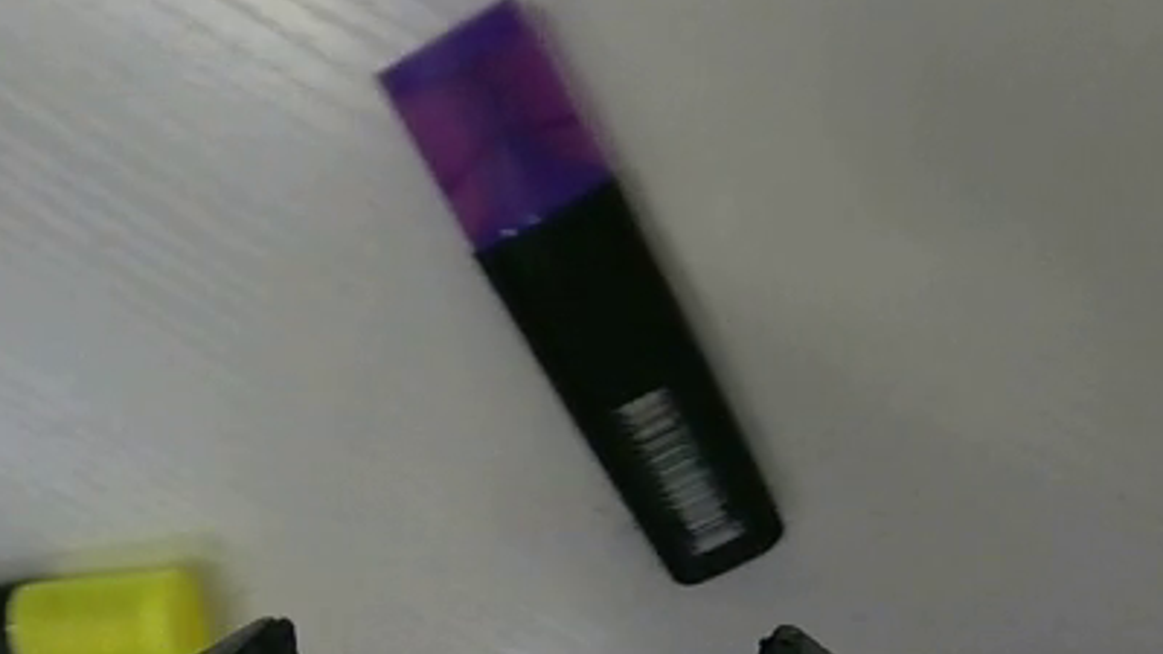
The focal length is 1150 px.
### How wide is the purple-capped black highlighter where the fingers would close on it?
About 2.6 centimeters

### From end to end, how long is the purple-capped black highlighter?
About 10.3 centimeters

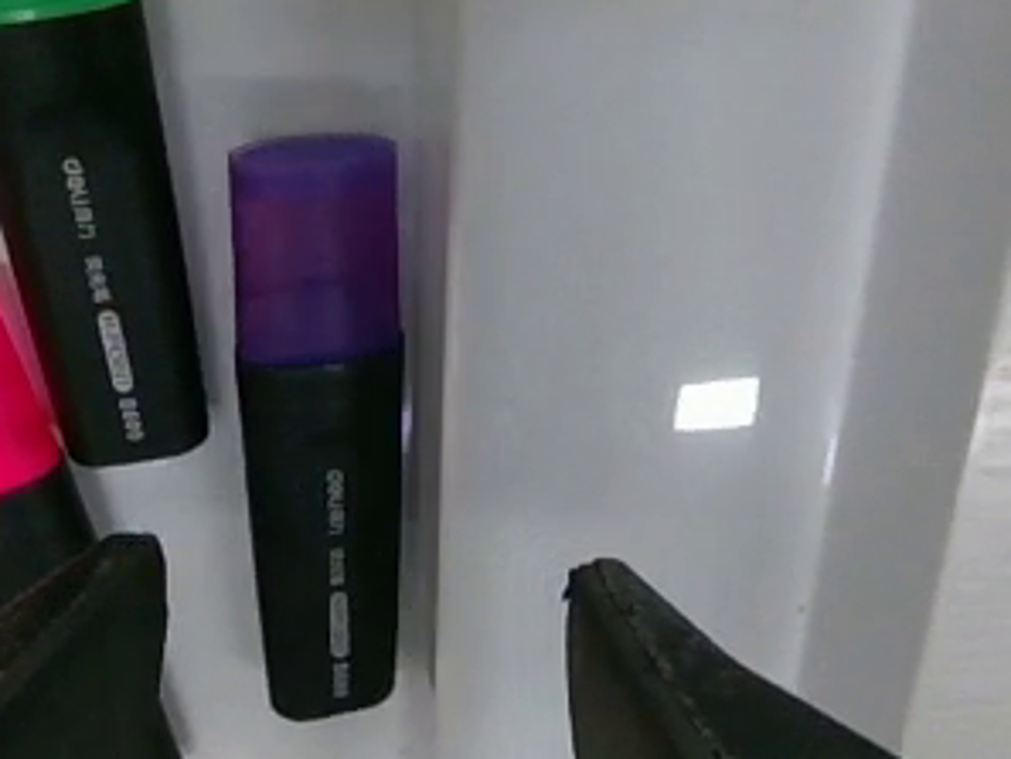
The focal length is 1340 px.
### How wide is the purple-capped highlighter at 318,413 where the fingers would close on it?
About 2.6 centimeters

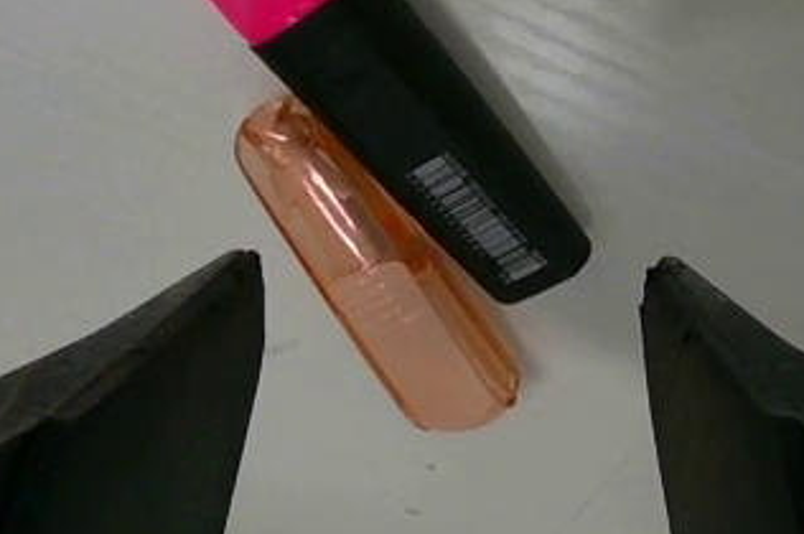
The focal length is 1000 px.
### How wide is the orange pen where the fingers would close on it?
About 2.4 centimeters

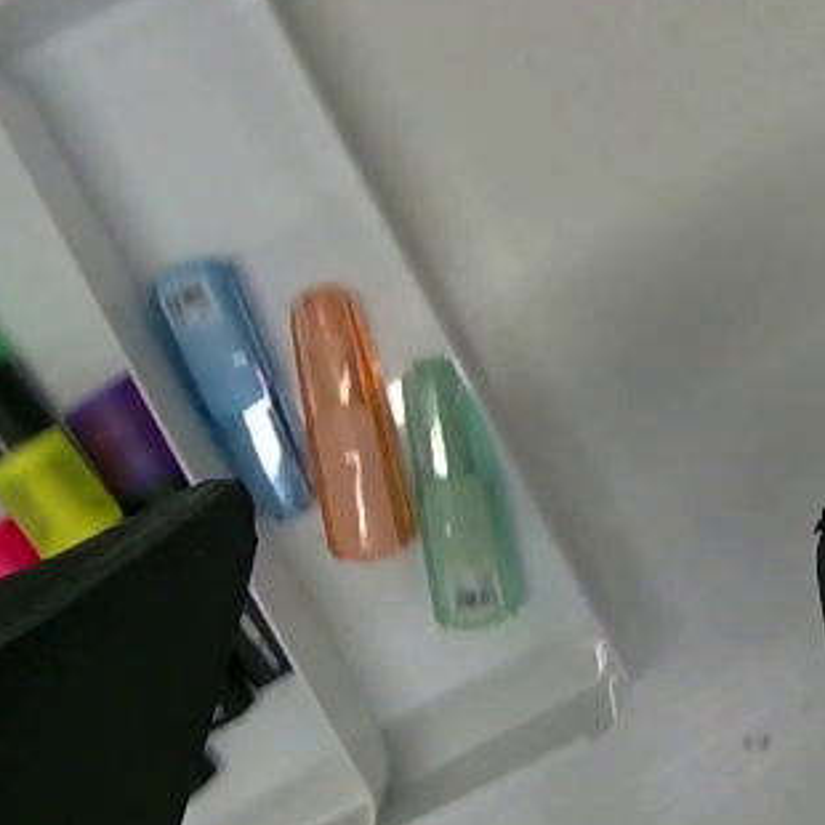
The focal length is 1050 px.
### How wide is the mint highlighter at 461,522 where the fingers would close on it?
About 2.8 centimeters

